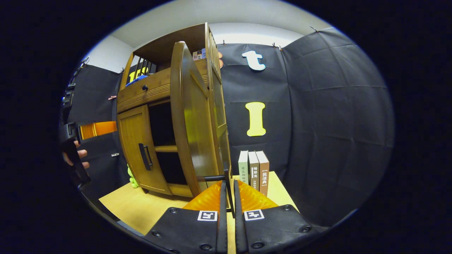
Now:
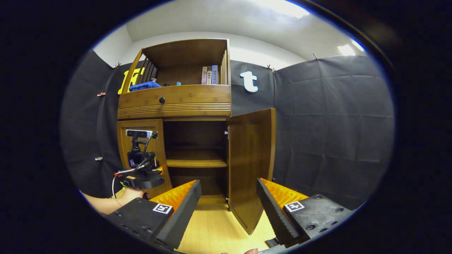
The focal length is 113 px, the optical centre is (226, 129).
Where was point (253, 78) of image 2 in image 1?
[258, 56]
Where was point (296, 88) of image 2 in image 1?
[308, 60]
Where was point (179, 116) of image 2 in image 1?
[160, 99]
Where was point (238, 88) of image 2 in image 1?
[243, 68]
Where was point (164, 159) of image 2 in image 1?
[152, 145]
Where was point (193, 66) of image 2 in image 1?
hidden
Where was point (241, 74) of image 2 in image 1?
[243, 54]
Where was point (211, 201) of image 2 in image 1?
hidden
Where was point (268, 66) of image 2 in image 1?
[273, 44]
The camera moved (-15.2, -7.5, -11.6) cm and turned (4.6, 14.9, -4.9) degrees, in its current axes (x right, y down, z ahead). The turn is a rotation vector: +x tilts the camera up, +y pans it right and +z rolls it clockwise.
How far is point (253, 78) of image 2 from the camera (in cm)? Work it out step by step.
In image 1: (258, 56)
Lens distortion: too large to triangulate
Depth ≈ 106.5 cm
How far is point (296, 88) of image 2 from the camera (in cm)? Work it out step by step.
In image 1: (308, 60)
Lens distortion: too large to triangulate
Depth ≈ 89.6 cm
